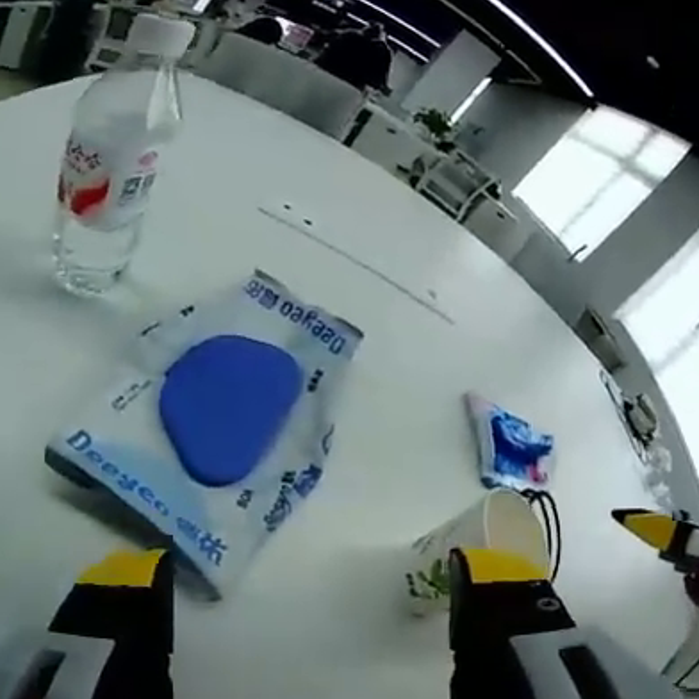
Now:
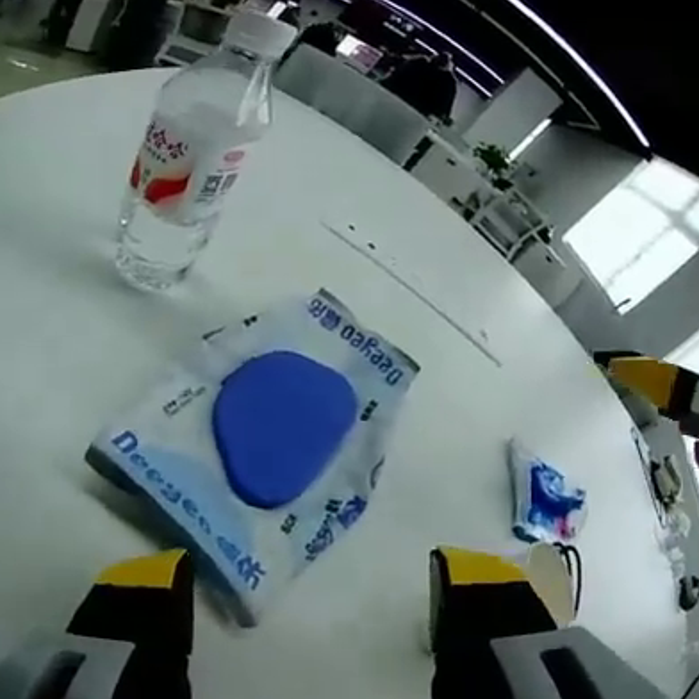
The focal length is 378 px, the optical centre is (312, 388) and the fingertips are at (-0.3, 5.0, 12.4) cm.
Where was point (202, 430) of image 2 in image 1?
[151, 421]
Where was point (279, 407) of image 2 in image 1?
[223, 389]
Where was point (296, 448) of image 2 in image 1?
[244, 426]
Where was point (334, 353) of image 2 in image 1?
[274, 331]
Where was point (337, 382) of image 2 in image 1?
[280, 358]
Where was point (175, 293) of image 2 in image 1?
[114, 295]
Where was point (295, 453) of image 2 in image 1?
[243, 431]
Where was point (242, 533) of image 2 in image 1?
[200, 512]
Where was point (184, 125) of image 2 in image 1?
[98, 136]
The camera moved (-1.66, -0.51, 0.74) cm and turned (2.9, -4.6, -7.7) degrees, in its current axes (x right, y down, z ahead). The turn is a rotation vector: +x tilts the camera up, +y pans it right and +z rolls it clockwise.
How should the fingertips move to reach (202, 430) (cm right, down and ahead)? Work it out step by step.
Same point in image 1: (151, 421)
Lens distortion: too large to triangulate
Depth by eye ~ 18.4 cm
Right of the camera ~ -5.5 cm
Down from the camera ~ 2.1 cm
From the fingertips = (right, down, depth) - fingertips = (-5.5, 2.1, 18.4) - (-0.3, 5.0, 12.4) = (-5.2, -2.9, 6.0) cm
Would closing now pinch that exact spot? no
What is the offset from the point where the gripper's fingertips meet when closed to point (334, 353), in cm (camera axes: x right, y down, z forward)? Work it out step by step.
Same point in image 1: (274, 331)
Lens distortion: small
With the camera's turn undone = (274, 331) rotated by (-2.9, 4.6, 7.7) degrees = (311, 348)
Disparity in x = 311 - 334 = -23 px
Pixels from centre = 311 - 312 = -1 px
Depth = (focal length * move right - pixels from centre * move ahead) / disparity = (378 * (-1.66) - (-1) * 0.74) / (-23) = (-627.48 - (-0.74)) / (-23) = -626.74 / (-23) = 27.2 cm
Right of the camera = (x - centre x) * depth / focal length = (334 - 312) * 27.2 / 378 = 1.6 cm
Down from the camera = (y - centre y) * depth / focal length = (353 - 388) * 27.2 / 378 = -2.5 cm
From the fingertips = (right, down, depth) - fingertips = (1.6, -2.5, 27.2) - (-0.3, 5.0, 12.4) = (1.9, -7.5, 14.8) cm
Would closing now pinch that exact spot? no
